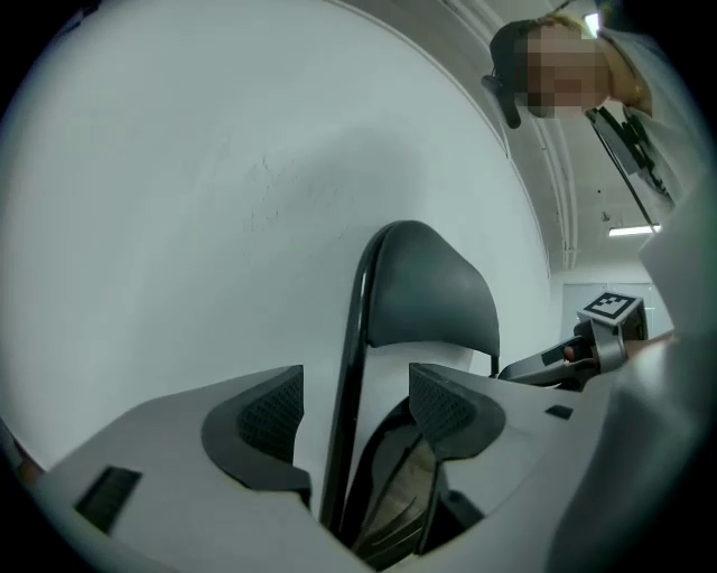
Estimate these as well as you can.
The backrest at (433, 291) and the spot at (309, 440) are 25.3 centimetres apart.
From the viewpoint of this photo, the backrest at (433, 291) is 18.1 centimetres away.
The scene depth at the spot at (350, 210) is 21.6 centimetres.
The actual distance between the spot at (360, 218) and the spot at (344, 275) is close to 8.3 centimetres.
The scene depth at the spot at (309, 440) is 17.8 centimetres.
The distance of the spot at (350, 210) from the spot at (300, 252) is about 8.8 centimetres.
Measured from the camera, the spot at (300, 252) is 18.5 centimetres away.
The distance of the spot at (336, 276) from the spot at (230, 202) is about 14.9 centimetres.
